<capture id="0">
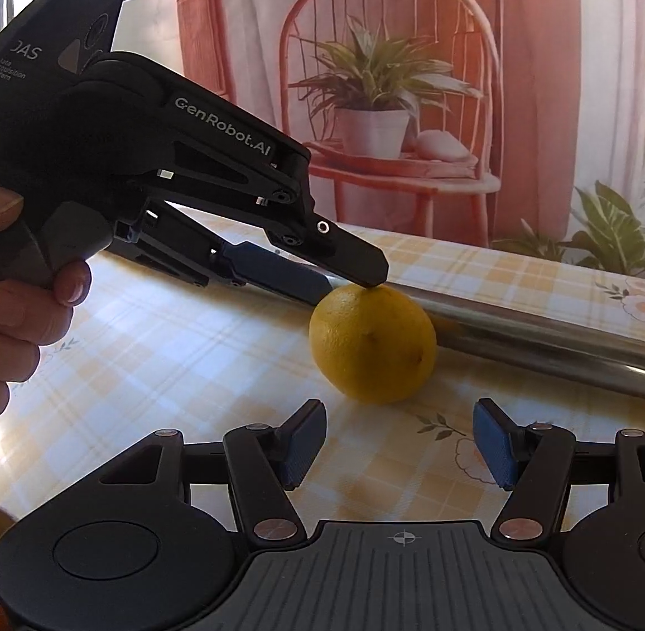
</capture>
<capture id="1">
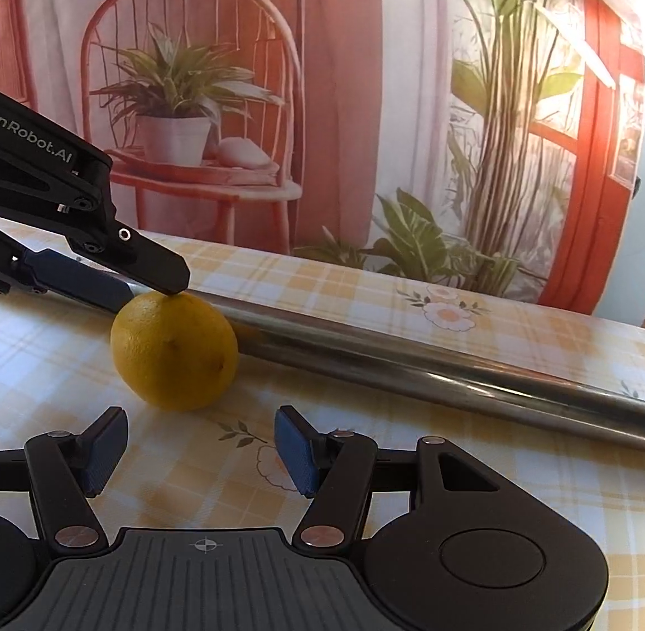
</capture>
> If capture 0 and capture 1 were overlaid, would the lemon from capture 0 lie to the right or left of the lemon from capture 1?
right
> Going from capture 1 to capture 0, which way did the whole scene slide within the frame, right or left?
right
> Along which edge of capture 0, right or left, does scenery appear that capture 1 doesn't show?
left
